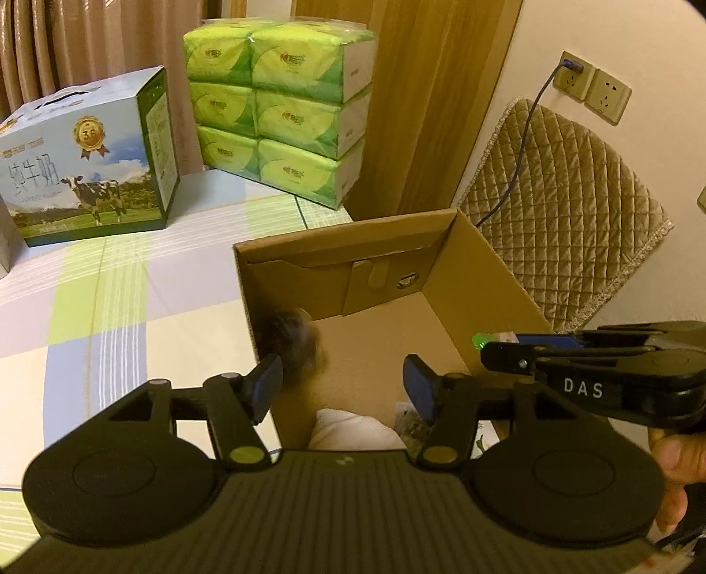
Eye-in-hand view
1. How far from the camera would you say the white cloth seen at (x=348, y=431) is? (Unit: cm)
24.7cm.
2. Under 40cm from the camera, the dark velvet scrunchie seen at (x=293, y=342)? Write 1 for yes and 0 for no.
1
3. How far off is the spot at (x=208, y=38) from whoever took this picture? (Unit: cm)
32.2cm.
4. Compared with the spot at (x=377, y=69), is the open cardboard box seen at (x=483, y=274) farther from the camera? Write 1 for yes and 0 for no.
0
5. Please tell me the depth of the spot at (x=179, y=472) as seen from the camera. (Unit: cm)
5.0cm.
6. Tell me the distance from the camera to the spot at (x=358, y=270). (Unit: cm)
30.0cm.
